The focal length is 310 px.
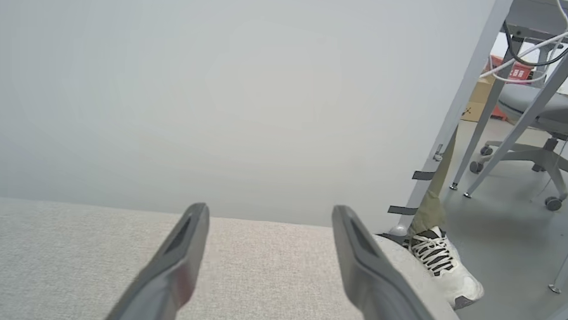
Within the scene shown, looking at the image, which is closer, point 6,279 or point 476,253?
point 6,279

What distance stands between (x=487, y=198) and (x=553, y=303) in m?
0.683

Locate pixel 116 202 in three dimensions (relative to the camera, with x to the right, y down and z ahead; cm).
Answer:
(-38.0, 9.6, 67.2)

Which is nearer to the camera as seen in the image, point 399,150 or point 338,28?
point 338,28

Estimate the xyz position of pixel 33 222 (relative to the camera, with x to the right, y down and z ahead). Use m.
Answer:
(-0.326, 0.080, 0.372)

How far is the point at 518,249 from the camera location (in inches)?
47.23

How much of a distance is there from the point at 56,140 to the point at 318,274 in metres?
0.581

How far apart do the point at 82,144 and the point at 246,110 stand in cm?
34.4

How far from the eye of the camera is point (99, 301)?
0.929 feet

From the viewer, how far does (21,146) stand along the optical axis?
60.0cm

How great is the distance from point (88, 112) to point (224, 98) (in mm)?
267

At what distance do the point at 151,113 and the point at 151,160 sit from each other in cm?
10.2

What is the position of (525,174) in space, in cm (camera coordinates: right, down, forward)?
(138.0, 8.4, 185.3)

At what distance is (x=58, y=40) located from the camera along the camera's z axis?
0.520 m

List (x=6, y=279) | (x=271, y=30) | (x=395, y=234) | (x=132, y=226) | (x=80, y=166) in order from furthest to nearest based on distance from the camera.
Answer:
1. (x=395, y=234)
2. (x=80, y=166)
3. (x=271, y=30)
4. (x=132, y=226)
5. (x=6, y=279)

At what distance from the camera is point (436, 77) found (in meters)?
0.592

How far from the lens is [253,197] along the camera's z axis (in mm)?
686

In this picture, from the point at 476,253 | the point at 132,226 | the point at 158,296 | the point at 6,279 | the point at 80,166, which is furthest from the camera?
the point at 476,253

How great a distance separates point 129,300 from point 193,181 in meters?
0.613

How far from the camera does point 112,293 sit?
0.296 metres

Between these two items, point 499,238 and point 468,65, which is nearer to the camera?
point 468,65

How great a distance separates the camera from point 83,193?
0.657 meters

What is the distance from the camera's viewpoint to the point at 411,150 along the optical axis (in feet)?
2.155
